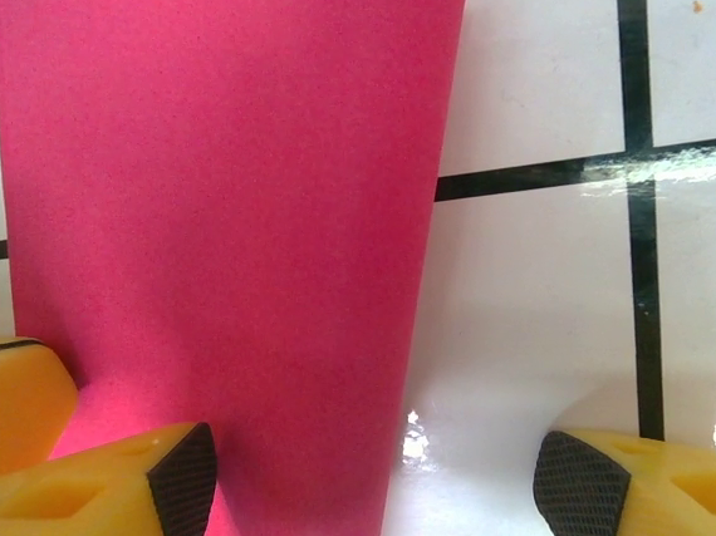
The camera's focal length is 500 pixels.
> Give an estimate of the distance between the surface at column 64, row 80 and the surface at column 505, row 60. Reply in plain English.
~78 millimeters
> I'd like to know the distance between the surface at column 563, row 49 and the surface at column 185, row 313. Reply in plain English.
Roughly 78 millimeters.
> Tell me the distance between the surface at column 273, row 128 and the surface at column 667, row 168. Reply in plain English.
Approximately 61 millimeters.
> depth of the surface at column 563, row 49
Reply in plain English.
Depth: 72 millimeters.
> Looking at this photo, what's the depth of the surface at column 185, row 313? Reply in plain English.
94 millimeters or so.
